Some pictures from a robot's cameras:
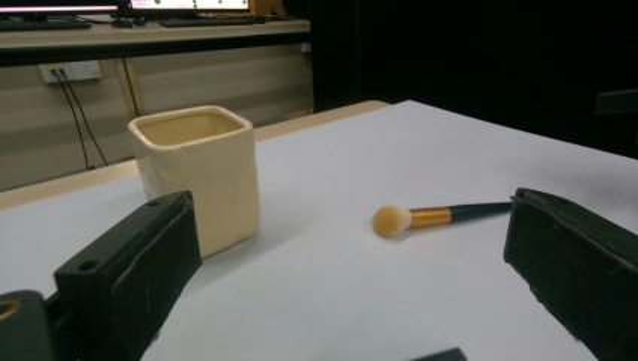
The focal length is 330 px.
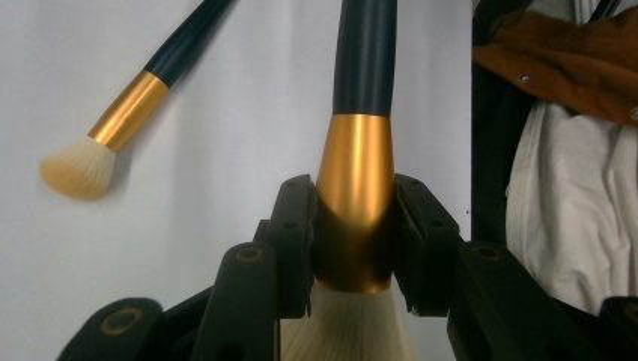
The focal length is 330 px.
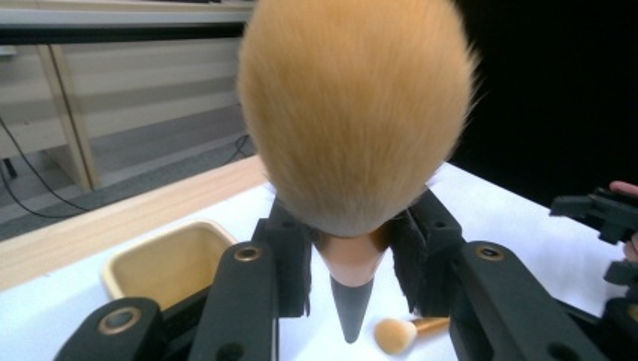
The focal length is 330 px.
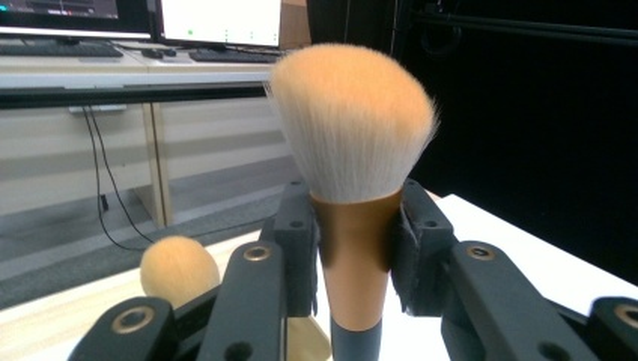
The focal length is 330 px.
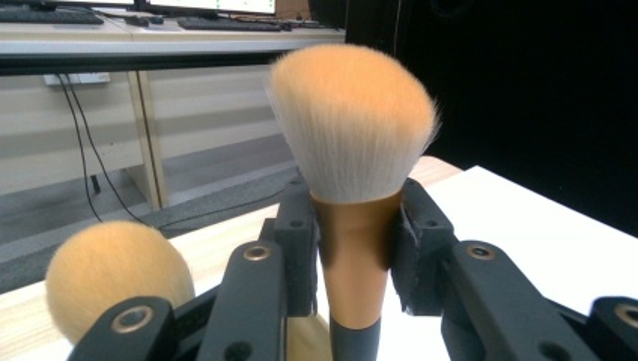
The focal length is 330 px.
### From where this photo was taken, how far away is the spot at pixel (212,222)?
1452 mm

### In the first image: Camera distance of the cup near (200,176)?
243 mm

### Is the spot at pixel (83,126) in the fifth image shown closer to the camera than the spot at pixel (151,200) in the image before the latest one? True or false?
true

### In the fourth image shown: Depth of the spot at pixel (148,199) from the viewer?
1509 mm

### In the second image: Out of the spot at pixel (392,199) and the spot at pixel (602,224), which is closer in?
the spot at pixel (392,199)

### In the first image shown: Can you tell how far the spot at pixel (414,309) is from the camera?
242 mm

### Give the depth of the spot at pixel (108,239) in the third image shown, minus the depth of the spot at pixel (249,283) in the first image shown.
113 mm

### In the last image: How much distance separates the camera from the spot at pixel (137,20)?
1260 mm

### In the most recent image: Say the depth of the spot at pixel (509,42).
1092 mm

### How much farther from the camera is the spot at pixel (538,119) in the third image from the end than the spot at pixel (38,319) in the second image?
832 mm

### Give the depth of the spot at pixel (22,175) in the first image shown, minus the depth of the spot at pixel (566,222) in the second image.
922 mm

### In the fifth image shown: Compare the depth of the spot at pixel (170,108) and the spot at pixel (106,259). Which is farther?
the spot at pixel (170,108)

